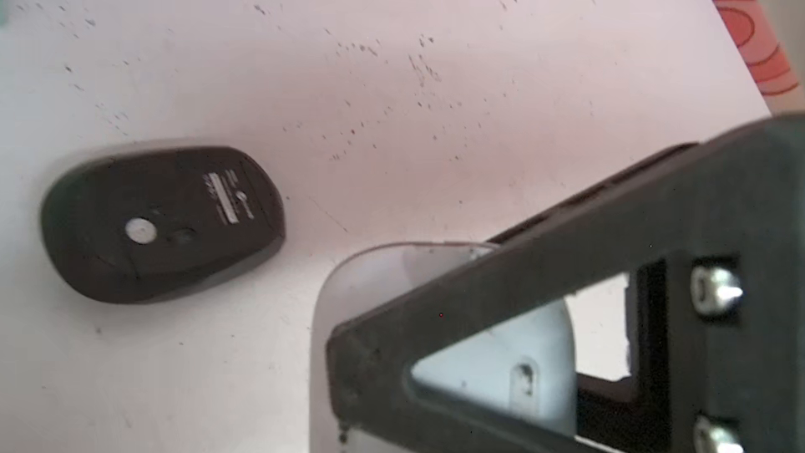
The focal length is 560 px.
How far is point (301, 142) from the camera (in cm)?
30.5
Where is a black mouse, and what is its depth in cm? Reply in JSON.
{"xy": [157, 222], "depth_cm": 22.4}
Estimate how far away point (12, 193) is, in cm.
23.2
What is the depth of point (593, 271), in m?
0.087
